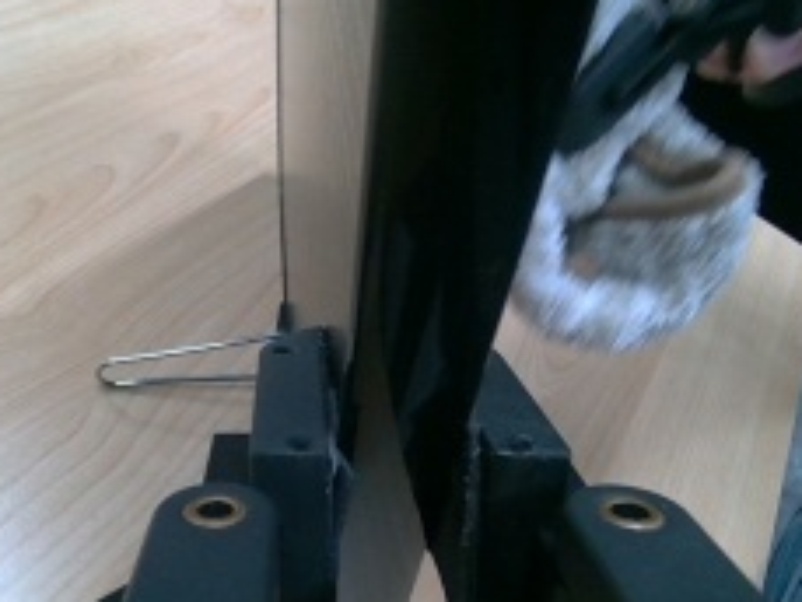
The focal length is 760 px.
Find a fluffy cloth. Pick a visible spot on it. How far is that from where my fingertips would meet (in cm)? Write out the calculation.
Where the fingertips would meet: at (365, 398), depth ≈ 11.2 cm
Fluffy cloth: at (646, 211), depth ≈ 20.9 cm
Ahead = object depth - fingertip depth = 20.9 - 11.2 = 9.7 cm
Right of the fingertips ≈ 8.6 cm
Down from the fingertips ≈ -5.0 cm
Straight-line distance = sqrt(ahead^2 + right^2 + down^2) = sqrt(9.7^2 + 8.6^2 + (-5.0)^2) = 13.9 cm
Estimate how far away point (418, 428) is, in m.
0.081
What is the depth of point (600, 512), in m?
0.075
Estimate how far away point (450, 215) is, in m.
0.064
